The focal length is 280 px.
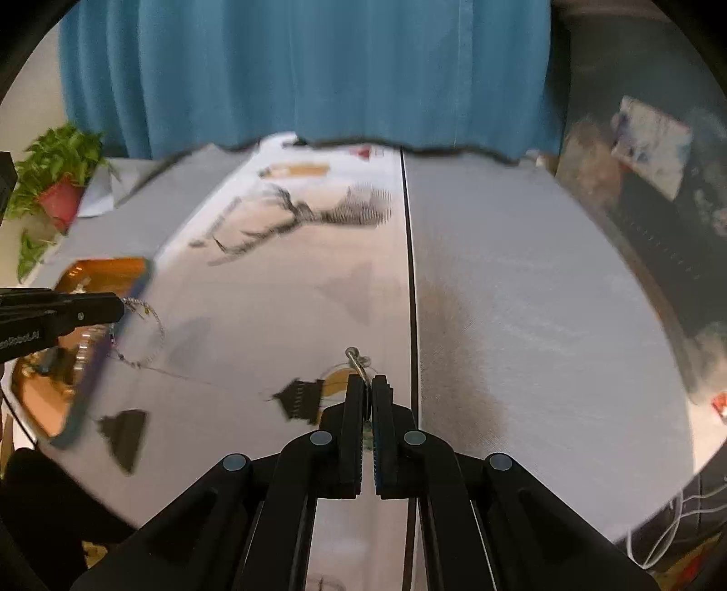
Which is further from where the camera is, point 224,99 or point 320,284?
point 224,99

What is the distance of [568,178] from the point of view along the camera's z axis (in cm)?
43.2

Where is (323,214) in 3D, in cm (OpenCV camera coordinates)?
(-5.1, -11.5, 33.0)

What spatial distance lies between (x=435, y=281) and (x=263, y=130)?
53.8 centimetres

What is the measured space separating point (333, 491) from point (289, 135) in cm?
69.1

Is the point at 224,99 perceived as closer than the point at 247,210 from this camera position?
No

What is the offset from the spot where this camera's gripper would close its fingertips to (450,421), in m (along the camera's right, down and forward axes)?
(0.057, 0.040, 0.042)

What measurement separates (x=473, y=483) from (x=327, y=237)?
27.7cm

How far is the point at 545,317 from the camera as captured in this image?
0.225 m

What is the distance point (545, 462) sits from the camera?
0.143 meters

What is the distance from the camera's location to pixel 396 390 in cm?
18.7

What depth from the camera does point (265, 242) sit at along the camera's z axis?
29.5 centimetres

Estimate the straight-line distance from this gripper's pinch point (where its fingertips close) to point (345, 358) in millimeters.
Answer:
76

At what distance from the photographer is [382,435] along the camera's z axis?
0.081m

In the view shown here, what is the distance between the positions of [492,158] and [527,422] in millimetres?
553

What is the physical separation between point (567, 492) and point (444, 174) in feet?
1.527

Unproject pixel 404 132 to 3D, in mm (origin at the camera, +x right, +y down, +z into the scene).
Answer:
(73, -321, 437)

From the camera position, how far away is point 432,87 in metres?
0.356

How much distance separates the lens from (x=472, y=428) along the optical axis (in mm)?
166

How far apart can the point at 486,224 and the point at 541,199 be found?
177 mm

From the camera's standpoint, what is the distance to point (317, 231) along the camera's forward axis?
30.7 cm

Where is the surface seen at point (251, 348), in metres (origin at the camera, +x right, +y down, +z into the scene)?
(-0.089, 0.032, 0.207)

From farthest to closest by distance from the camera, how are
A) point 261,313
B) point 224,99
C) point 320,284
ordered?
point 224,99 → point 320,284 → point 261,313

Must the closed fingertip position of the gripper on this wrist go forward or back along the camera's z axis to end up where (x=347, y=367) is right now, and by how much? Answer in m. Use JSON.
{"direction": "forward", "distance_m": 0.070}

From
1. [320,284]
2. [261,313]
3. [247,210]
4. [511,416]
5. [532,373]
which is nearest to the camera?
[511,416]

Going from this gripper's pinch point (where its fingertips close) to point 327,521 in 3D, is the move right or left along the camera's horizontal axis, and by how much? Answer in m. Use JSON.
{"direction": "left", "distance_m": 0.023}
